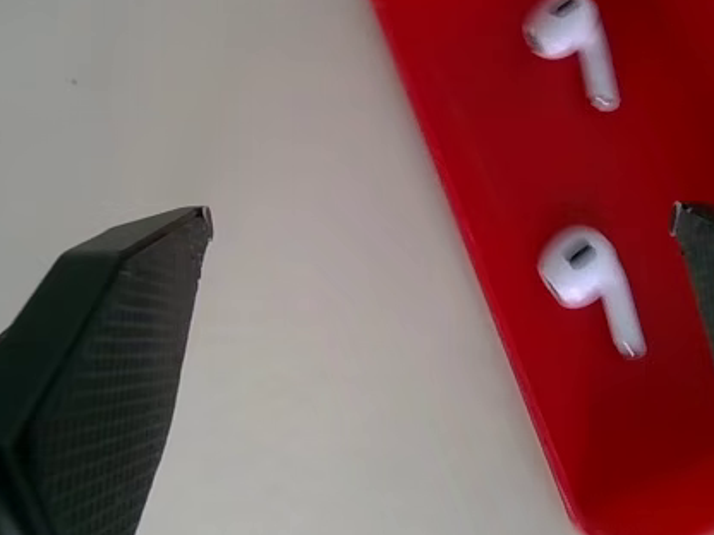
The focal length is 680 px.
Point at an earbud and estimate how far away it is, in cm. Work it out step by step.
Position in the image: (563, 28)
Edge pixels: (538, 4), (613, 72)
Apparent size = sqrt((613 - 538)^2 + (72 - 4)^2) = 101 px
Physical size: about 3.8 cm
Distance from the camera = focal length * physical size / apparent size = 680 * 3.8 / 101 = 25.6 cm
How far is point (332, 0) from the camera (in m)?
0.258
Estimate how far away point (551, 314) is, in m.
0.233
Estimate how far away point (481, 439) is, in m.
0.218
